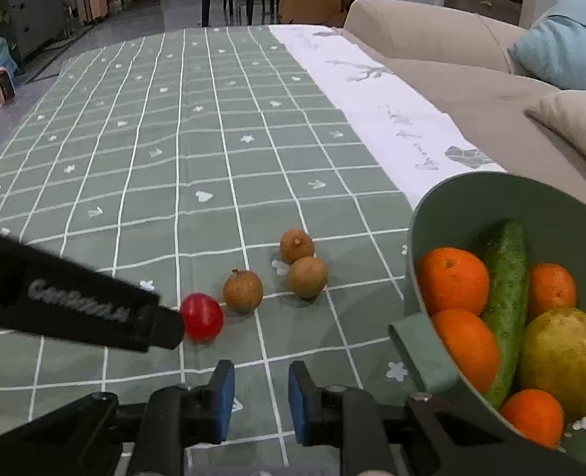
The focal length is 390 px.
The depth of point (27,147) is 41.4 centimetres.
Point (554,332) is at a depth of 17.2 centimetres.
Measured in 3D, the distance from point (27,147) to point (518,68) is 104.8 centimetres.
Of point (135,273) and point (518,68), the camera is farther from point (518,68).
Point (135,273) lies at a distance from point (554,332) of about 27.3 centimetres.
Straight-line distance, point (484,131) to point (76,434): 54.2 centimetres.
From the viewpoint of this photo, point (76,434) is 6.2 centimetres away.
